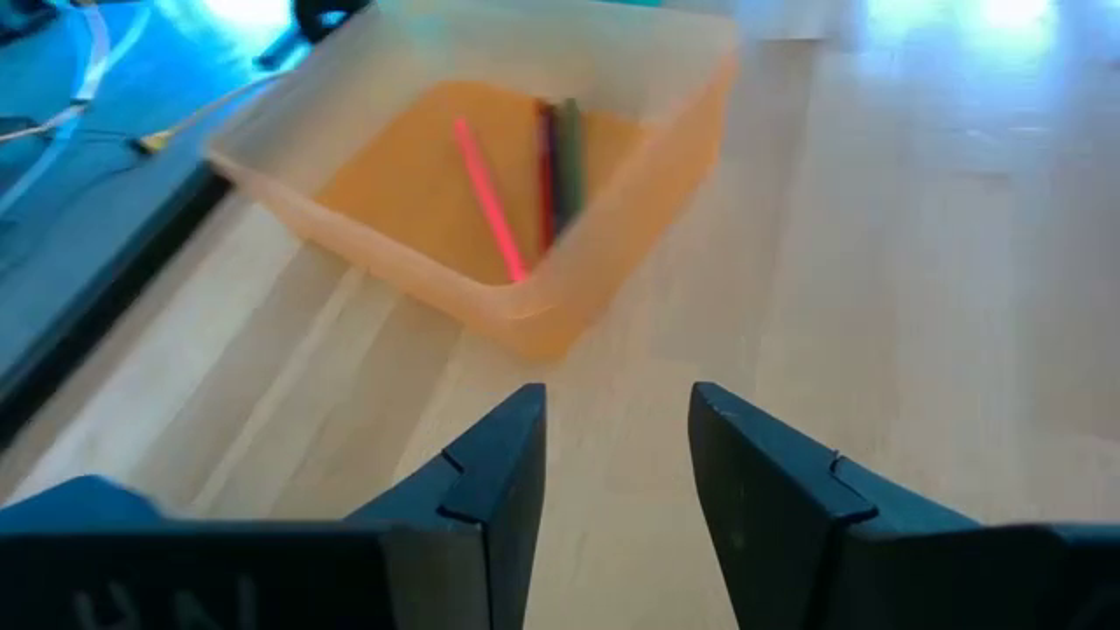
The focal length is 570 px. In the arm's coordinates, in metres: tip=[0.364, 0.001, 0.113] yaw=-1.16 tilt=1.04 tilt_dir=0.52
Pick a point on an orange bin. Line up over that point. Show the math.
Orange bin: pixel (340, 151)
Spot straight below the gripper: (658, 585)
Gap right in the image ≈ -0.187 m
Gap up in the image ≈ 0.287 m
Image right, in the arm's axes = (cos(yaw), sin(yaw)) = (cos(-1.16), sin(-1.16)) = (0.399, -0.917)
Image up, in the arm's axes = (-sin(yaw), cos(yaw)) = (0.917, 0.399)
Move = gap right * image right + gap up * image up = -0.187 * (0.399, -0.917) + 0.287 * (0.917, 0.399) = (0.189, 0.286) m
Goal = tip + move = (0.364, 0.001) + (0.189, 0.286) = (0.553, 0.287) m
Distance to move = sqrt(0.189^2 + 0.286^2) = 0.343 m
Already lined up (within 0.02 m)? 0.343 >= 0.02, so no
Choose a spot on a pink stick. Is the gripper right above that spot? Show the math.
Pink stick: pixel (473, 156)
Spot straight below the gripper: (658, 585)
Gap right in the image ≈ -0.090 m
Gap up in the image ≈ 0.259 m
Image right, in the arm's axes = (cos(yaw), sin(yaw)) = (cos(-1.16), sin(-1.16)) = (0.399, -0.917)
Image up, in the arm's axes = (-sin(yaw), cos(yaw)) = (0.917, 0.399)
Move = gap right * image right + gap up * image up = -0.090 * (0.399, -0.917) + 0.259 * (0.917, 0.399) = (0.202, 0.186) m
Goal = tip + move = (0.364, 0.001) + (0.202, 0.186) = (0.566, 0.187) m
Distance to move = sqrt(0.202^2 + 0.186^2) = 0.275 m
Lined up (within 0.02 m)? 0.275 >= 0.02, so no
